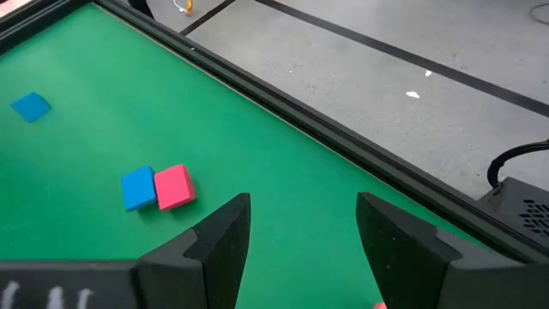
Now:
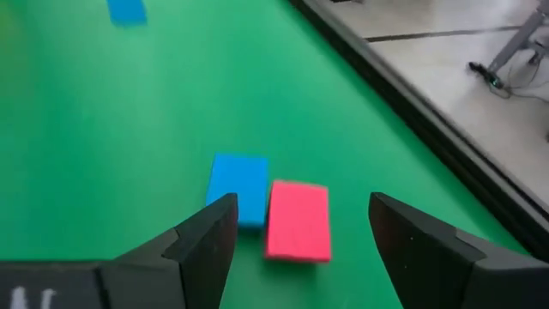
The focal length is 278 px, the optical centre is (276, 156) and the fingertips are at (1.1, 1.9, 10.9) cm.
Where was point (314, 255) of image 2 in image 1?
[181, 199]
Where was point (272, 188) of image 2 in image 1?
[154, 178]
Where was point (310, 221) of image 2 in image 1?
[176, 184]
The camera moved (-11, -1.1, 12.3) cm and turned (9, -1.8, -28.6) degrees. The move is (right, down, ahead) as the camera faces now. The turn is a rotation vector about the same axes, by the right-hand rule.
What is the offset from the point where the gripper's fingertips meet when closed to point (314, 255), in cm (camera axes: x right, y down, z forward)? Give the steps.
Same point in image 1: (181, 199)
Lens distortion: small
Corrected for the turn = (181, 199) rotated by (-9, 1.8, 28.6) degrees = (168, 192)
Parallax in x = 168 - 314 = -146 px
Pixels from centre = 168 - 276 = -108 px
Depth = (focal length · move right - pixels from centre · move ahead) / parallax = (278 · (-11) - (-108) · 12.3) / (-146) = (-3058 - (-1328.4)) / (-146) = -1729.6 / (-146) = 11.8 cm
Right of the camera = (x - centre x) · depth / focal length = (314 - 276) · 11.8 / 278 = 1.6 cm
Down from the camera = (y - centre y) · depth / focal length = (255 - 156) · 11.8 / 278 = 4.2 cm
From the fingertips = (right, down, depth) - fingertips = (1.6, 4.2, 11.8) - (1.1, 1.9, 10.9) = (0.5, 2.3, 0.9) cm
Between the fingers? no
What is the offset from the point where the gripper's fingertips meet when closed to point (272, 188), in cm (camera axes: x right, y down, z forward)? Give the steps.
Same point in image 1: (154, 178)
Lens distortion: small
Corrected for the turn = (154, 178) rotated by (-9, 1.8, 28.6) degrees = (157, 161)
Parallax in x = 157 - 272 = -115 px
Pixels from centre = 157 - 276 = -119 px
Depth = (focal length · move right - pixels from centre · move ahead) / parallax = (278 · (-11) - (-119) · 12.3) / (-115) = (-3058 - (-1463.7)) / (-115) = -1594.3 / (-115) = 13.9 cm
Right of the camera = (x - centre x) · depth / focal length = (272 - 276) · 13.9 / 278 = -0.2 cm
Down from the camera = (y - centre y) · depth / focal length = (188 - 156) · 13.9 / 278 = 1.6 cm
From the fingertips = (right, down, depth) - fingertips = (-0.2, 1.6, 13.9) - (1.1, 1.9, 10.9) = (-1.3, -0.3, 3.0) cm
Between the fingers? no
